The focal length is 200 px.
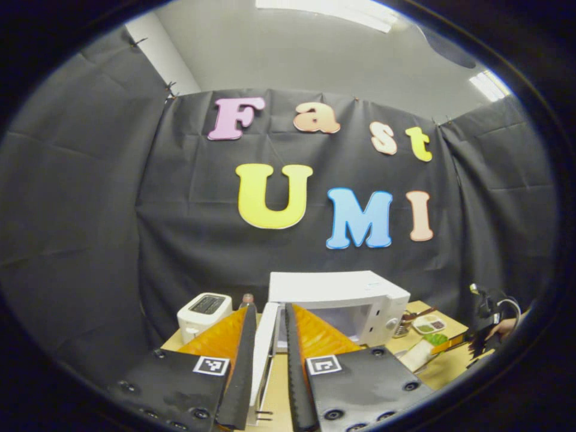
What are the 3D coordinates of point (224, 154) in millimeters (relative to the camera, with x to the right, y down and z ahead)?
(-303, -341, 849)

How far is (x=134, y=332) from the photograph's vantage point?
0.55 meters

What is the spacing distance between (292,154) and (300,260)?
57.3 centimetres

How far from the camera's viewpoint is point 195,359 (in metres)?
0.06

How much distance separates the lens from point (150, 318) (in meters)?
0.72

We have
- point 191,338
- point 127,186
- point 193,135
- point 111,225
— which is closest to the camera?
point 191,338

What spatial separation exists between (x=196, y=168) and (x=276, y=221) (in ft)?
1.57

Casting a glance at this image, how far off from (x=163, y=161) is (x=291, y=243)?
0.78 meters

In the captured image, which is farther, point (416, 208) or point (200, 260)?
point (416, 208)

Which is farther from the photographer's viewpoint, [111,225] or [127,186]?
[127,186]

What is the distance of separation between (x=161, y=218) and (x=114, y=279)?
402 millimetres

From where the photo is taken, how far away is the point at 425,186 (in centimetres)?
92.8

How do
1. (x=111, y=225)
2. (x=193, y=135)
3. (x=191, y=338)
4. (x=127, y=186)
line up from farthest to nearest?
(x=193, y=135) > (x=127, y=186) > (x=111, y=225) > (x=191, y=338)

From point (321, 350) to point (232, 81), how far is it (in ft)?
9.31

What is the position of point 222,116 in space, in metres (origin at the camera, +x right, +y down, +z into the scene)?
(-0.347, -0.635, 0.886)

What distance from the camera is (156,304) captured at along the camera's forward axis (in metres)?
0.72

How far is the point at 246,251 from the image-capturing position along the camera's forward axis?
0.80 m

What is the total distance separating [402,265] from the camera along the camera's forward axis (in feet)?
2.86

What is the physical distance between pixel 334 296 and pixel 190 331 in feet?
1.41

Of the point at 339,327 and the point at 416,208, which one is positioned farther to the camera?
the point at 416,208

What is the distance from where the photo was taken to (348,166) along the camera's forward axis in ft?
3.03

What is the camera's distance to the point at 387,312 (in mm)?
462

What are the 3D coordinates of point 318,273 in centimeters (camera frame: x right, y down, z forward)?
(11.8, 24.7, 69.1)
